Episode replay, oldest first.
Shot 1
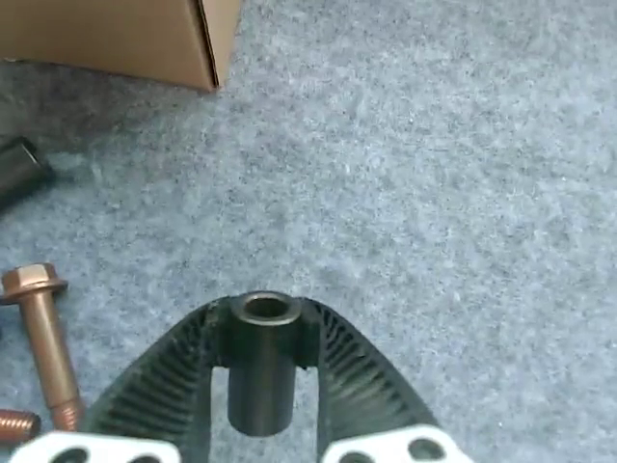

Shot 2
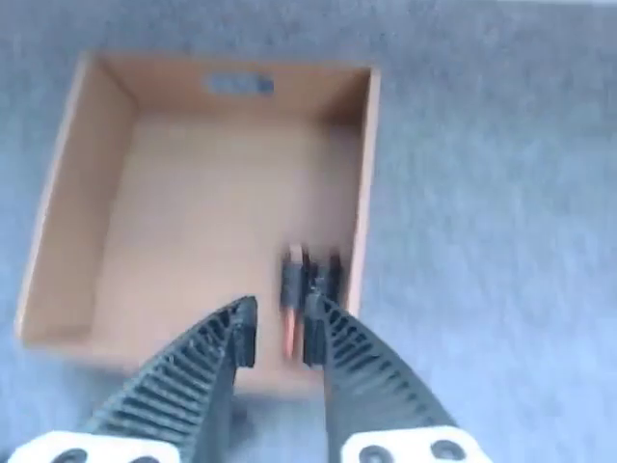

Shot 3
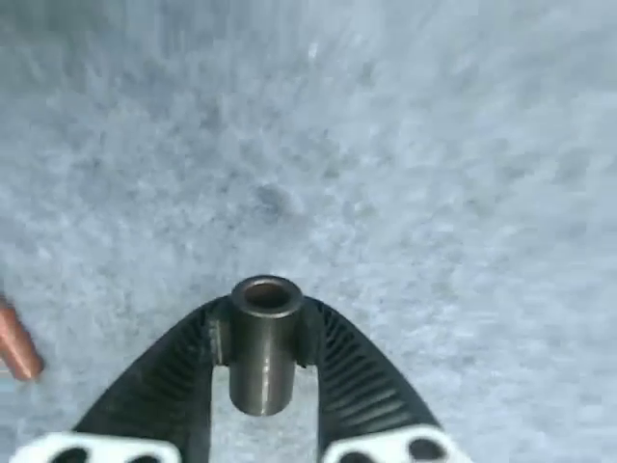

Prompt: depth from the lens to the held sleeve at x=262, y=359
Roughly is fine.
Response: about 4 inches

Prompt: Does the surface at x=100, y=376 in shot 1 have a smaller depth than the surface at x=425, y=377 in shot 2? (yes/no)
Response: yes

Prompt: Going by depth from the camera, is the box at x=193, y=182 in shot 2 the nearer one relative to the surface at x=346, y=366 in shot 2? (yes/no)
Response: no

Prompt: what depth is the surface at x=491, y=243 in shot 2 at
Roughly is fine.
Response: about 11 inches

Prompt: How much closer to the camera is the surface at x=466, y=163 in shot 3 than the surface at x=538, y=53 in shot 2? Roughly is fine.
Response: 7 inches

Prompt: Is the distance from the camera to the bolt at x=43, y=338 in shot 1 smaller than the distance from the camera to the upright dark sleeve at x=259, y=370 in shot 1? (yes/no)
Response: no

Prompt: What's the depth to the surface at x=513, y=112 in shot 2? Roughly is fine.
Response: about 12 inches

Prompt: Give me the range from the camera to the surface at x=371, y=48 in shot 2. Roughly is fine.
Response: about 13 inches

